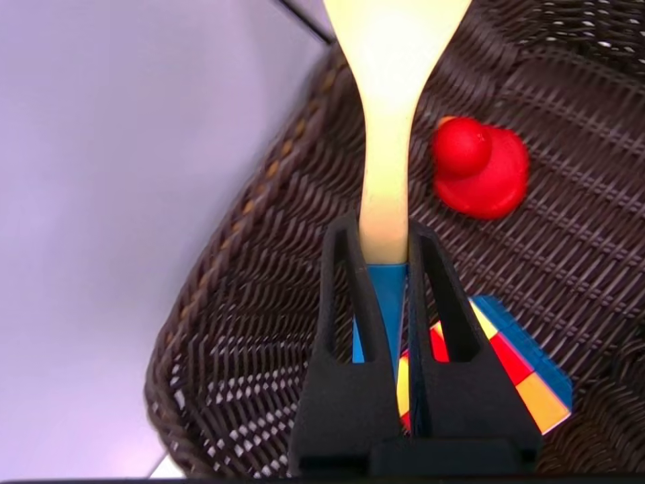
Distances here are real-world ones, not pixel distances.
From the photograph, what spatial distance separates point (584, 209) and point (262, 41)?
16.6 cm

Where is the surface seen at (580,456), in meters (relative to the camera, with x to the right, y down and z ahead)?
(0.110, 0.091, 0.175)

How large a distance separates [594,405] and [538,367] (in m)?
0.053

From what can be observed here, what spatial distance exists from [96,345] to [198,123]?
0.409 feet

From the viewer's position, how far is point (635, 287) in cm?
18.8

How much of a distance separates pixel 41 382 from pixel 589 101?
0.297 m

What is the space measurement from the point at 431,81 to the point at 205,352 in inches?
6.90

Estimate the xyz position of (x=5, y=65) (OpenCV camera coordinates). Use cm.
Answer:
(-8.7, -4.8, 12.4)

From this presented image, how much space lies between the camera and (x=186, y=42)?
0.147 metres

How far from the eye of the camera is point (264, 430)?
22.4cm

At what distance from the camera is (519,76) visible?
0.224 m

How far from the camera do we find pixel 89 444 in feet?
0.896

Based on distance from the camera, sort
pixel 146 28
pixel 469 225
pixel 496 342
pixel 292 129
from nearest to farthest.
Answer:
1. pixel 146 28
2. pixel 496 342
3. pixel 292 129
4. pixel 469 225

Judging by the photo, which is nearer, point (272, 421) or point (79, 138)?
point (79, 138)

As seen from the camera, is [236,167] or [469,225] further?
[469,225]

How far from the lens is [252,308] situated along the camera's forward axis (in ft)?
0.756

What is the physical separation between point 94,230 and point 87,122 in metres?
0.046

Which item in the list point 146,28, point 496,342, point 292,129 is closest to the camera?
point 146,28

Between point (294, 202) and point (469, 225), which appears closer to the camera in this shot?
point (294, 202)

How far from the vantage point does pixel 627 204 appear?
0.192 m

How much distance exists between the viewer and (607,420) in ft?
0.568

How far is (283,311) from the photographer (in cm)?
24.6

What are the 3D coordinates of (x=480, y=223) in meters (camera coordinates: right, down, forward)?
(0.085, -0.010, 0.228)
